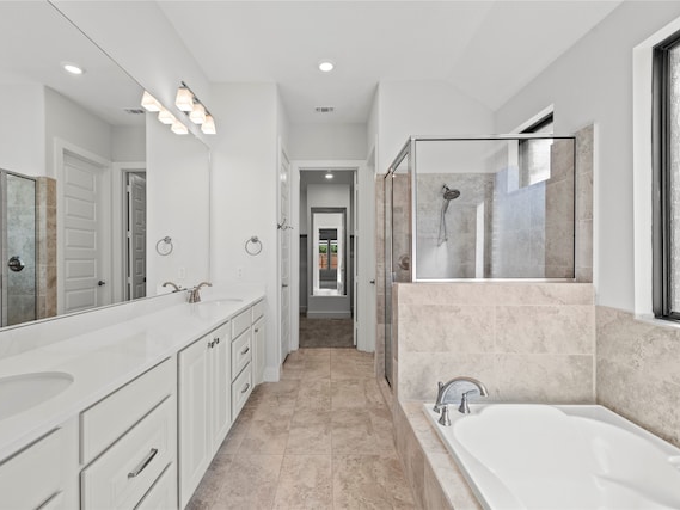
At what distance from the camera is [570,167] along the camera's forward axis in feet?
7.11

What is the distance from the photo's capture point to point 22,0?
49.5 inches

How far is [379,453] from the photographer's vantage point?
212cm

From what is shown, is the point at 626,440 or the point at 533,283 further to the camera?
the point at 533,283

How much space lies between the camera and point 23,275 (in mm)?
1234

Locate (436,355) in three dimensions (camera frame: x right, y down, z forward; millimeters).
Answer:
(542, 566, 2039)

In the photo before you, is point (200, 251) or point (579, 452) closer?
point (579, 452)

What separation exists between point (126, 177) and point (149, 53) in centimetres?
87

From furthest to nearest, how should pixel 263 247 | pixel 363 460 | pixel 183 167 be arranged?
1. pixel 263 247
2. pixel 183 167
3. pixel 363 460

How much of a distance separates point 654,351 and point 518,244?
889mm

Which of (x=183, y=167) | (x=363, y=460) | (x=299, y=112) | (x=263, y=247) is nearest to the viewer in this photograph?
(x=363, y=460)

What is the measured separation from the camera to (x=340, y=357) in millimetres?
3934

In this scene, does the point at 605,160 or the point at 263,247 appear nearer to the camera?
the point at 605,160

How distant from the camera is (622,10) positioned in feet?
5.96

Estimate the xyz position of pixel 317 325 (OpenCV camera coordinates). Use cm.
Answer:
(-37, 112, 565)

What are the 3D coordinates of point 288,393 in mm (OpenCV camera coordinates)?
(-432, 1155, 2968)

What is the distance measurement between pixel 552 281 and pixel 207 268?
8.42 feet

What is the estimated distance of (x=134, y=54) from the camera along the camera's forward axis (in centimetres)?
197

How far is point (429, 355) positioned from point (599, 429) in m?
0.80

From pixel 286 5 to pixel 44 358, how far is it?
2.29 m

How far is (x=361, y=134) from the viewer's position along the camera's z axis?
416 cm

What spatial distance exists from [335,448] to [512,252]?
5.38 feet

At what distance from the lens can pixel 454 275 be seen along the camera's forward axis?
7.35ft
